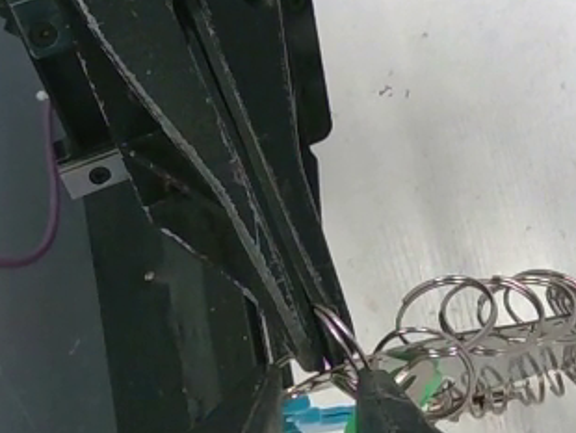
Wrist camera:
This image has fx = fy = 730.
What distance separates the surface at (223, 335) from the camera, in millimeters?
Relative to the camera, the surface at (223, 335) sits at a depth of 517 millimeters.
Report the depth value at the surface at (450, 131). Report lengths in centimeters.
Seen from the camera, the surface at (450, 131) lies at a depth of 45.5 centimeters.
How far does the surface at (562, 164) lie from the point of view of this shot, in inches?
Measured from the camera, the surface at (562, 164) is 16.3 inches away.
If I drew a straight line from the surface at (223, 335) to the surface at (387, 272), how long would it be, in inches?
A string stretched from the surface at (223, 335) to the surface at (387, 272) would measure 5.2 inches.
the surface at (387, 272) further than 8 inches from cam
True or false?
True.
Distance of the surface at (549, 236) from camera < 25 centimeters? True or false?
False.
